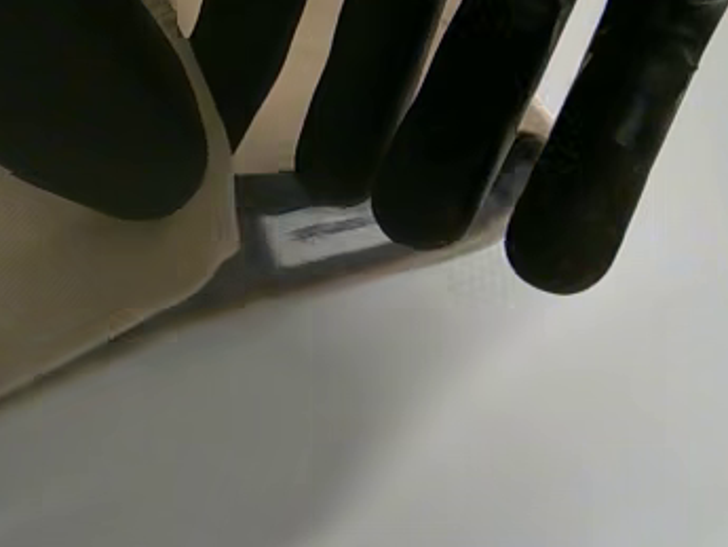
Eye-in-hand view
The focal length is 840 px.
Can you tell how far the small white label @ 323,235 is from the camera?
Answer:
26.4 centimeters
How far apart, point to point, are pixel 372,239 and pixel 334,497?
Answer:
8.7 centimeters
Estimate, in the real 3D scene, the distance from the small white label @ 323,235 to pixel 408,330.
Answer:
4.0 centimeters
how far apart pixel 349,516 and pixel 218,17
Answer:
13.8 centimeters
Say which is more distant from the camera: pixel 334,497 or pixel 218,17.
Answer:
pixel 334,497
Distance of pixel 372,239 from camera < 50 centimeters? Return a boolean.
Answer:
true
